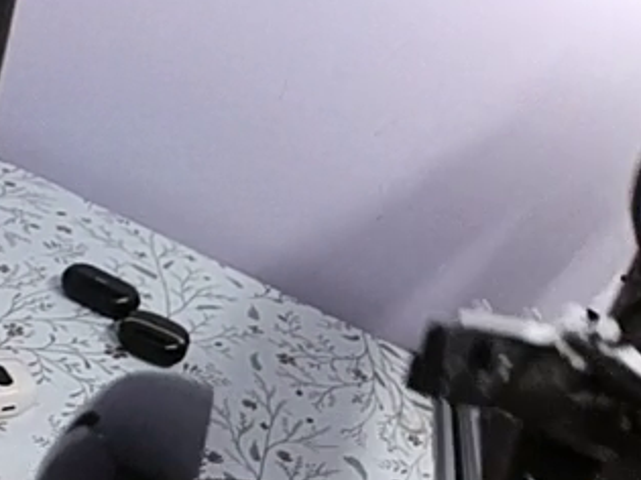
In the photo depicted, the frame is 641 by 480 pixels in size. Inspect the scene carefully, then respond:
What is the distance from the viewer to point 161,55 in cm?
74.0

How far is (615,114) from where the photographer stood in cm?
68.3

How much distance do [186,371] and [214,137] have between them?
0.330 metres

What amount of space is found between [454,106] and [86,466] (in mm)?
671

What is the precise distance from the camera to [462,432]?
603 millimetres

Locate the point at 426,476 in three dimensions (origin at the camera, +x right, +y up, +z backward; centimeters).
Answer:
(8.4, -17.8, -50.3)

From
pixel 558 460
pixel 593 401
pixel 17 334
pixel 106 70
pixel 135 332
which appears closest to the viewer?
pixel 593 401

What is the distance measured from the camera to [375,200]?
0.741 metres

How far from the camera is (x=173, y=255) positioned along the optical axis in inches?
27.20

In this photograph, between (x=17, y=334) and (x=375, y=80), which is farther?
(x=375, y=80)

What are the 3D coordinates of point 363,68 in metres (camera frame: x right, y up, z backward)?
(0.047, 0.179, -0.712)

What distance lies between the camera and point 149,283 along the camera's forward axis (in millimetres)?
609

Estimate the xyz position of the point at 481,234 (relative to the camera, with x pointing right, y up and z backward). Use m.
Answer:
(0.172, 0.007, -0.732)

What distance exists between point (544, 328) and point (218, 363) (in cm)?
35.8

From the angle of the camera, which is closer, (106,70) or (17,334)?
(17,334)

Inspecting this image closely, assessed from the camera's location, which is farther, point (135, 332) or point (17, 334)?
point (135, 332)

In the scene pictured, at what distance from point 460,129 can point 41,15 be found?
1.626 ft

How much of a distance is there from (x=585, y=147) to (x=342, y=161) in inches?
10.19

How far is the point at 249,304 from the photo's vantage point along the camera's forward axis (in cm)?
66.5

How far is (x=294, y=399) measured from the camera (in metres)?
0.529

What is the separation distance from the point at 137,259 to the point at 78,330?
17.1cm

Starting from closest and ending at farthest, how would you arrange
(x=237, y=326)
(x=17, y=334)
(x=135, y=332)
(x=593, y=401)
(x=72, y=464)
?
(x=72, y=464) → (x=593, y=401) → (x=17, y=334) → (x=135, y=332) → (x=237, y=326)

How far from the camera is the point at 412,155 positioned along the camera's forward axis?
724mm
